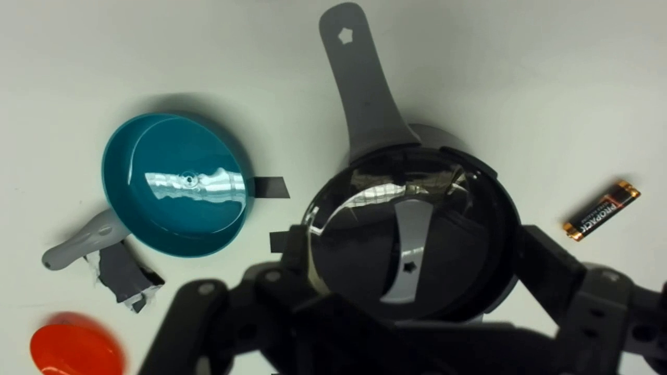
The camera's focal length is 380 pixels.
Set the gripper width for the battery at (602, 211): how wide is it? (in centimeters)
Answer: 1.8
